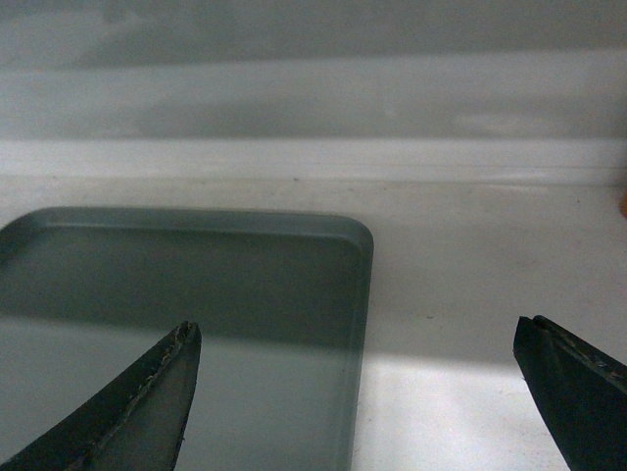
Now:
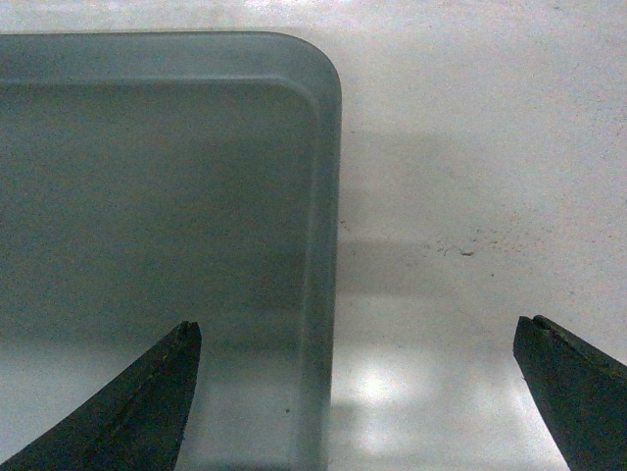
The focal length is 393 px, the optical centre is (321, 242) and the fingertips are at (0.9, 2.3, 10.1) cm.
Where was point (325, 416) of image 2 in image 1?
[359, 372]
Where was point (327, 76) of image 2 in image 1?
[367, 236]
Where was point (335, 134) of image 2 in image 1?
[369, 263]
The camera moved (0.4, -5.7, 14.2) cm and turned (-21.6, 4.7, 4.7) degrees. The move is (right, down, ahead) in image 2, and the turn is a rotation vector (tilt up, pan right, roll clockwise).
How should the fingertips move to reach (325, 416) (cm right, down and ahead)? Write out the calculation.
In image 1: (359, 372)
Lens distortion: small
Without the rotation = (359, 372) rotated by (21.6, -4.7, -4.7) degrees = (329, 217)
Disparity in y = 217 - 416 = -199 px
Pixels from centre = 217 - 242 = -25 px
Depth = (focal length * move down - pixels from centre * move ahead) / disparity = (393 * (-5.7) - (-25) * 14.2) / (-199) = (-2240.1 - (-355)) / (-199) = -1885.1 / (-199) = 9.5 cm
Right of the camera = (x - centre x) * depth / focal length = (325 - 321) * 9.5 / 393 = 0.1 cm
Down from the camera = (y - centre y) * depth / focal length = (416 - 242) * 9.5 / 393 = 4.2 cm
From the fingertips = (right, down, depth) - fingertips = (0.1, 4.2, 9.5) - (0.9, 2.3, 10.1) = (-0.8, 1.9, -0.6) cm
Between the fingers? maybe
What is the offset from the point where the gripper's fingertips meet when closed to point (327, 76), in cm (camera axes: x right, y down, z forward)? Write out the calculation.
In image 1: (367, 236)
Lens distortion: small
Without the rotation = (367, 236) rotated by (21.6, -4.7, -4.7) degrees = (330, 77)
Disparity in x = 330 - 327 = 3 px, too small to triangulate
Depth by eye ~ 15.4 cm
Right of the camera = (x - centre x) * depth / focal length = (327 - 321) * 15.4 / 393 = 0.2 cm
Down from the camera = (y - centre y) * depth / focal length = (76 - 242) * 15.4 / 393 = -6.5 cm
From the fingertips = (right, down, depth) - fingertips = (0.2, -6.5, 15.4) - (0.9, 2.3, 10.1) = (-0.7, -8.8, 5.3) cm
Between the fingers? no
